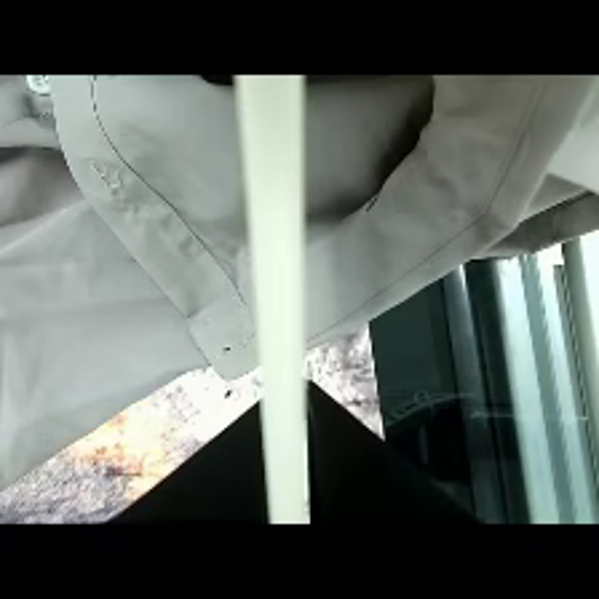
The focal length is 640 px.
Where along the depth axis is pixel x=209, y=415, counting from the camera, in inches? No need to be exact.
12
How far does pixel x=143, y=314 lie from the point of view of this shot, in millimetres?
278
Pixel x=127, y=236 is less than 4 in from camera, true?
nope
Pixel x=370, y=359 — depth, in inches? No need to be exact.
12
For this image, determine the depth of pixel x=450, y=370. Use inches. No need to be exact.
13
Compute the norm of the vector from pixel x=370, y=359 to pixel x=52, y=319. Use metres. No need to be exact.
0.15
